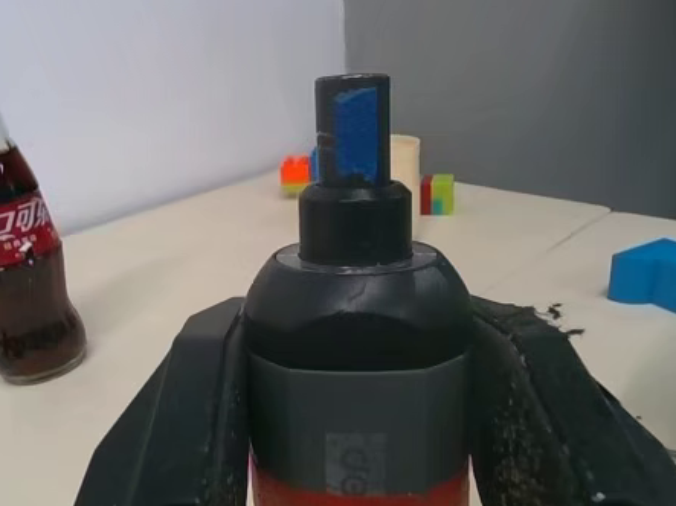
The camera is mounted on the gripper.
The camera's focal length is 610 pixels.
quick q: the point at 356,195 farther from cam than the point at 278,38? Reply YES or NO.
NO
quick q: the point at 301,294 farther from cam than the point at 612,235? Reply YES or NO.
NO
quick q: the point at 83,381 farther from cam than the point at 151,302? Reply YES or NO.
NO
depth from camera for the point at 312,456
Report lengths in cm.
Approx. 8.0 cm
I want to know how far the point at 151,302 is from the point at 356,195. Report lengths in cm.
Approx. 40.2 cm
